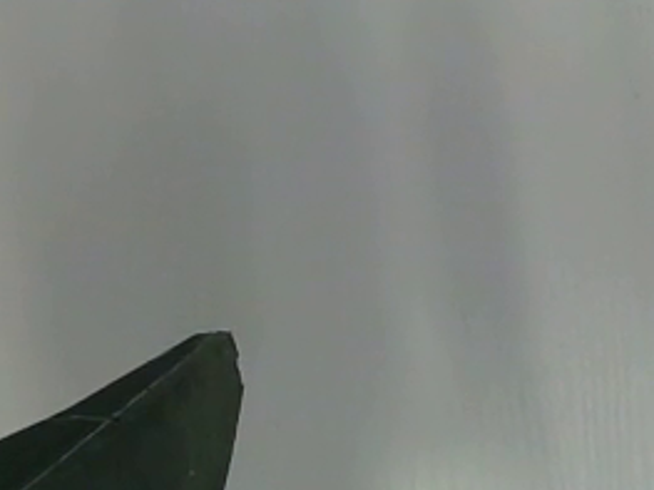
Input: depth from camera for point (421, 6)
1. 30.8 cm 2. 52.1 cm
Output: 1. 30.8 cm
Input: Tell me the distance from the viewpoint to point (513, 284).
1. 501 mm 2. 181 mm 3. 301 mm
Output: 3. 301 mm
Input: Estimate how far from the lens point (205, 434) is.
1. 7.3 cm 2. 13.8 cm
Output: 2. 13.8 cm
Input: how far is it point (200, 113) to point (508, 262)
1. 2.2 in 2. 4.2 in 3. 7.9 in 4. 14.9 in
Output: 2. 4.2 in
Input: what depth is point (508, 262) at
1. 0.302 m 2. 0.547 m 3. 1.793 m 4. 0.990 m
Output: 1. 0.302 m
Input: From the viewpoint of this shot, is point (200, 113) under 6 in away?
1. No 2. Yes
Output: 1. No
